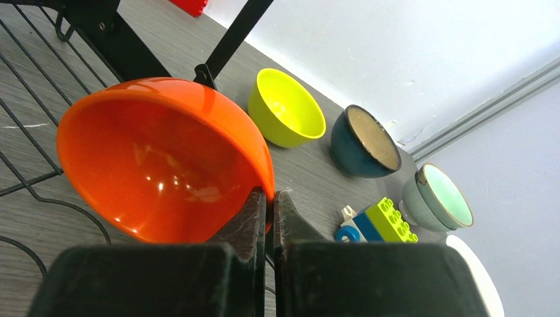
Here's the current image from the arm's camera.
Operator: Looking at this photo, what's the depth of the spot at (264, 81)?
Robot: 14.7 inches
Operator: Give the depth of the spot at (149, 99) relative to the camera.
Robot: 4.4 inches
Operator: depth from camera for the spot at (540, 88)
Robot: 22.5 inches
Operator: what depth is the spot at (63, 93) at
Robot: 9.1 inches
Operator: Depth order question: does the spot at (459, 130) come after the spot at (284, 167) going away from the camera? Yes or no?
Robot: yes
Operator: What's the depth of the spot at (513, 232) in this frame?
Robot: 20.4 inches
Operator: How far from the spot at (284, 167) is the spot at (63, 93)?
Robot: 9.3 inches
